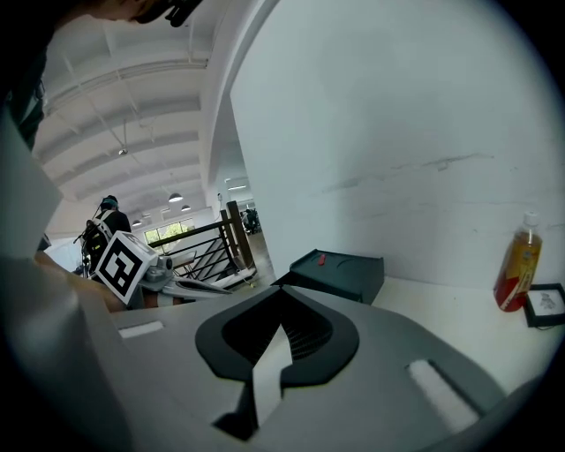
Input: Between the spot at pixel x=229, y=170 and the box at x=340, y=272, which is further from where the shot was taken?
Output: the spot at pixel x=229, y=170
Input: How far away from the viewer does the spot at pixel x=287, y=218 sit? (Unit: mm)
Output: 663 millimetres
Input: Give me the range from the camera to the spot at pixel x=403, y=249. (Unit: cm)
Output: 26.6 centimetres
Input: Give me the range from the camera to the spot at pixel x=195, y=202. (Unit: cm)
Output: 517.6 centimetres
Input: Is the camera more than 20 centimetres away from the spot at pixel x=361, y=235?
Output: yes
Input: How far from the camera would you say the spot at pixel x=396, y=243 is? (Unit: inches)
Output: 11.0 inches
